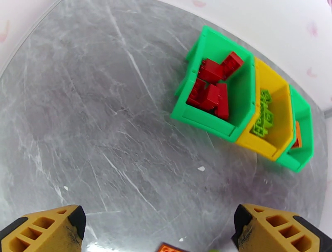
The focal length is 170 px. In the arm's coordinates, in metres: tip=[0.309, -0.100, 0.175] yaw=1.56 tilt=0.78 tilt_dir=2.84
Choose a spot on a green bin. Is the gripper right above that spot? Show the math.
Green bin: pixel (305, 137)
Going straight down, the gripper lands at: (131, 191)
Error right in the image ≈ 0.415 m
Error up in the image ≈ 0.092 m
Image right, in the arm's axes = (cos(yaw), sin(yaw)) = (cos(1.56), sin(1.56)) = (0.011, 1.000)
Image up, in the arm's axes = (-sin(yaw), cos(yaw)) = (-1.000, 0.011)
Move = error right × image right + error up × image up = 0.415 × (0.011, 1.000) + 0.092 × (-1.000, 0.011) = (-0.087, 0.416) m
Goal = tip + move = (0.309, -0.100) + (-0.087, 0.416) = (0.222, 0.316) m
Distance to move = √((-0.087)² + 0.416²) = 0.425 m
Lined up (within 0.02 m)? 0.425 ≥ 0.02, so no
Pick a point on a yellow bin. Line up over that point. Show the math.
Yellow bin: pixel (284, 107)
Going straight down, the gripper lands at: (131, 191)
Error right in the image ≈ 0.307 m
Error up in the image ≈ 0.152 m
Image right, in the arm's axes = (cos(yaw), sin(yaw)) = (cos(1.56), sin(1.56)) = (0.011, 1.000)
Image up, in the arm's axes = (-sin(yaw), cos(yaw)) = (-1.000, 0.011)
Move = error right × image right + error up × image up = 0.307 × (0.011, 1.000) + 0.152 × (-1.000, 0.011) = (-0.149, 0.309) m
Goal = tip + move = (0.309, -0.100) + (-0.149, 0.309) = (0.160, 0.209) m
Distance to move = √((-0.149)² + 0.309²) = 0.343 m
Already lined up (within 0.02 m)? 0.343 ≥ 0.02, so no
